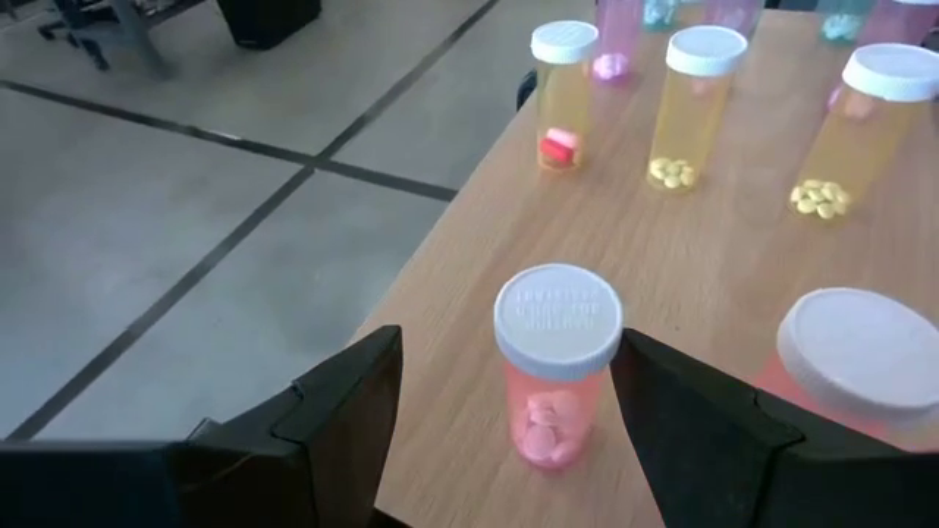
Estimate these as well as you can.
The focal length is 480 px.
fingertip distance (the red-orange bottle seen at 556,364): 20 millimetres
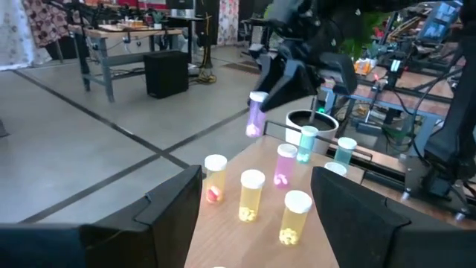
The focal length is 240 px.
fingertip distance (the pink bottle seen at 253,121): 236 millimetres
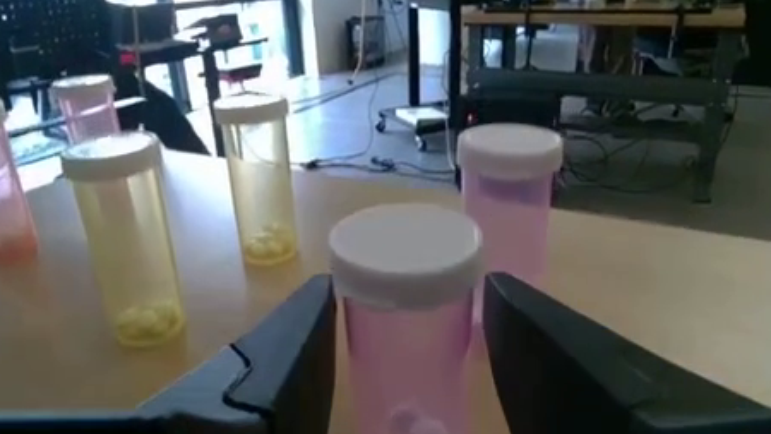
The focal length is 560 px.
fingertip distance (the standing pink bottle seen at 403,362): 19 millimetres
